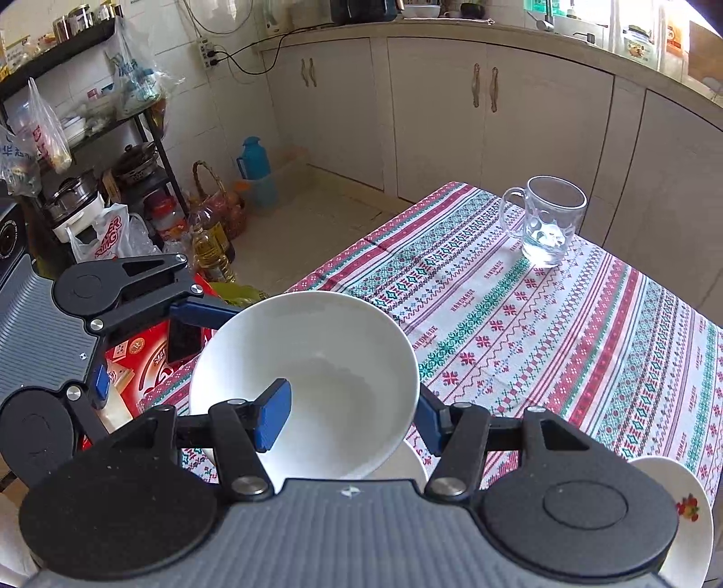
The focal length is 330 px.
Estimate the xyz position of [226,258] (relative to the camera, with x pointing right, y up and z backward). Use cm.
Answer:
(-48.0, 20.8, -124.1)

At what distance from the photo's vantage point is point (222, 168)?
1550 mm

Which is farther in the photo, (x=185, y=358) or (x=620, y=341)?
(x=185, y=358)

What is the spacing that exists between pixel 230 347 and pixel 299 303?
0.132 ft

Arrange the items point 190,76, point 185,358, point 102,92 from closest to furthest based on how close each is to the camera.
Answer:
1. point 185,358
2. point 102,92
3. point 190,76

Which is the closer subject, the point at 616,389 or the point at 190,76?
the point at 616,389

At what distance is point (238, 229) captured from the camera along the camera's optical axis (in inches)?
58.34

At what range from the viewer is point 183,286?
0.177 metres

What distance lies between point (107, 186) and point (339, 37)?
1072mm

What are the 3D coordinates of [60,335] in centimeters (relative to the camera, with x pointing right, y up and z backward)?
(-14.3, -1.2, -12.0)

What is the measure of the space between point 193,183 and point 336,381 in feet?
5.500

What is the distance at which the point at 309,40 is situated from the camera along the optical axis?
1064mm

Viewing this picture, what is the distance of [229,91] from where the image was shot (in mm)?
1344

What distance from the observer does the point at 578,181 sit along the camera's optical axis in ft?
2.411

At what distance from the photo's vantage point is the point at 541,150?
2.529ft

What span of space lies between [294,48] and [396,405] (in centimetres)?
161.6

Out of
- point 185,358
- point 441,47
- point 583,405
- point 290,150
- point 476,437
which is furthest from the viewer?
point 290,150

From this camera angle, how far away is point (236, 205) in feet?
4.773

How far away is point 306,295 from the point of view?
0.529ft

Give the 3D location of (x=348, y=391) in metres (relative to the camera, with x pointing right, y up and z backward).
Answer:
(-0.001, -0.038, -0.159)

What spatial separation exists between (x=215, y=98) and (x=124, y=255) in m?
0.921

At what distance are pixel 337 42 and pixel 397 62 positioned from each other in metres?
0.302

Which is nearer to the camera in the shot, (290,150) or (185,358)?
(185,358)
